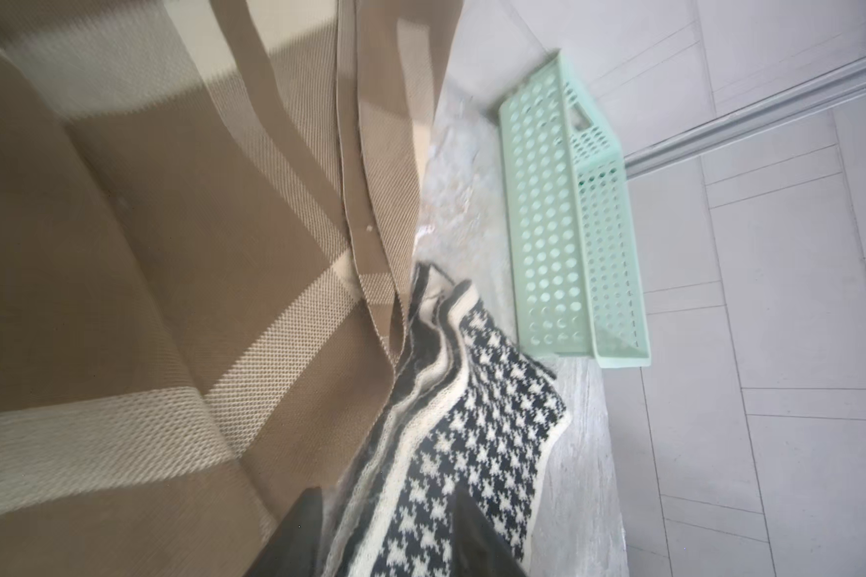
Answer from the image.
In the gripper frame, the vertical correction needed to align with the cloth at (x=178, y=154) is 7.6 cm up.
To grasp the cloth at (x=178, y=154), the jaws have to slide left.
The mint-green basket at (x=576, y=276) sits 31.9 cm from the gripper's fingertips.
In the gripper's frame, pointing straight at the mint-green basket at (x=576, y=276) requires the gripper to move down.
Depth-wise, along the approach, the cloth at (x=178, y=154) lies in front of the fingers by 10.8 cm.
